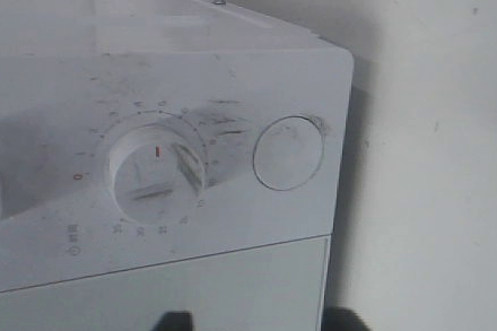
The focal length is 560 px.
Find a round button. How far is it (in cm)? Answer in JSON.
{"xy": [288, 151], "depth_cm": 25.2}
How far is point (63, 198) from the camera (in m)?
0.221
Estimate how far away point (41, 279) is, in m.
0.232
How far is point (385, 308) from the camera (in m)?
0.274
